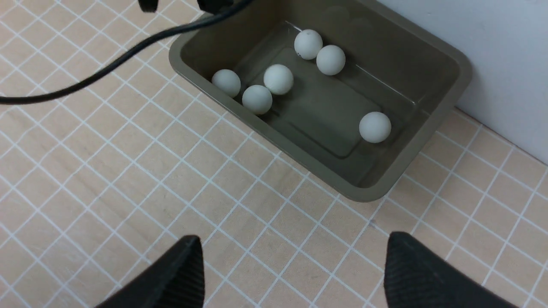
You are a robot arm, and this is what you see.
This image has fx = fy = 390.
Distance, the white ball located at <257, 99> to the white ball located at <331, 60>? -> about 11.5 cm
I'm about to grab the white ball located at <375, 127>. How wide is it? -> about 3.9 cm
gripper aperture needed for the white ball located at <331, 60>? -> about 4.0 cm
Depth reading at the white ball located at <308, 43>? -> about 53.7 cm
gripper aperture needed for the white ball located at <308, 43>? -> about 3.7 cm
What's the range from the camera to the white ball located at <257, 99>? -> about 50.5 cm
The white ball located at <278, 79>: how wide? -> about 3.9 cm
